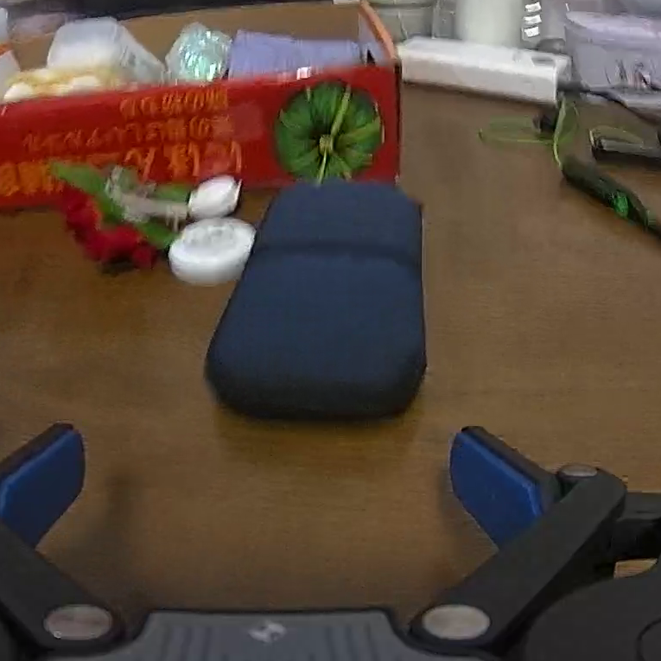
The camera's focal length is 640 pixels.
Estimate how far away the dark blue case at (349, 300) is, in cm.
23.0
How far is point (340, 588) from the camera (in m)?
0.157
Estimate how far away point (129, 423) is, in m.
0.217
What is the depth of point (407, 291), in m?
0.229
